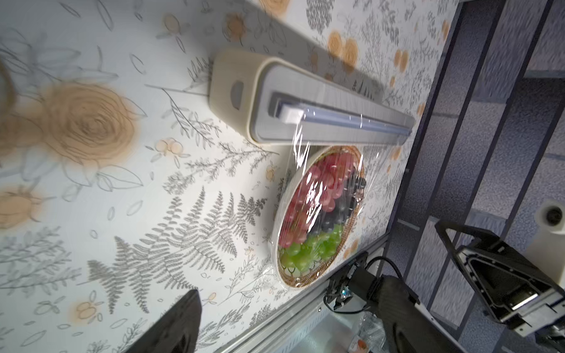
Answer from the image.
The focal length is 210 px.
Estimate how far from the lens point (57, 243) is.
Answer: 13.3 cm, roughly.
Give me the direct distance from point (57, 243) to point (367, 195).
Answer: Around 49.5 cm.
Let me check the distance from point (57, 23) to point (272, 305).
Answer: About 35.6 cm, straight-line.
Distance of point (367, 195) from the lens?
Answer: It's 49.4 cm away.
